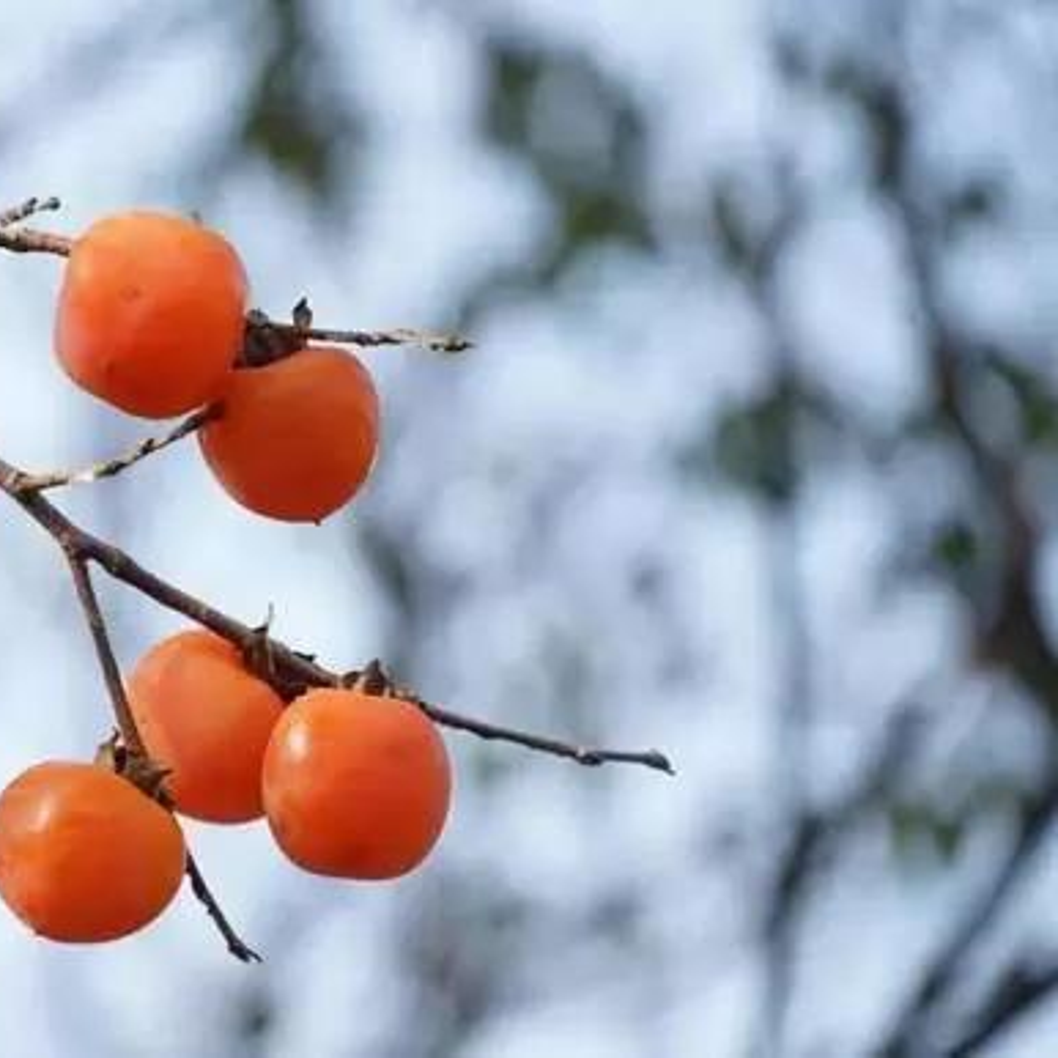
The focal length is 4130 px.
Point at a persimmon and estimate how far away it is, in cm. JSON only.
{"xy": [152, 313], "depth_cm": 120.3}
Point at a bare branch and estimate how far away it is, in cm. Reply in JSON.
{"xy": [119, 459], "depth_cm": 120.8}
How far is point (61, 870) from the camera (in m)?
1.22
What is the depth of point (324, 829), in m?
1.23
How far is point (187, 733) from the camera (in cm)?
126.0
